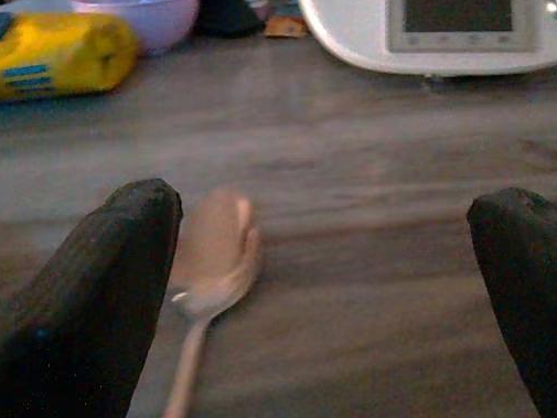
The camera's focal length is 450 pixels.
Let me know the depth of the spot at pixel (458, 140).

about 29.7 cm

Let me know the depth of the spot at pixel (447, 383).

about 15.4 cm

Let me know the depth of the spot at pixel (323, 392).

about 15.3 cm

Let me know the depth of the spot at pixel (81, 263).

about 6.6 cm

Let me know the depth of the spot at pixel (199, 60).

about 45.4 cm

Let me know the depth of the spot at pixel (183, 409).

about 15.0 cm

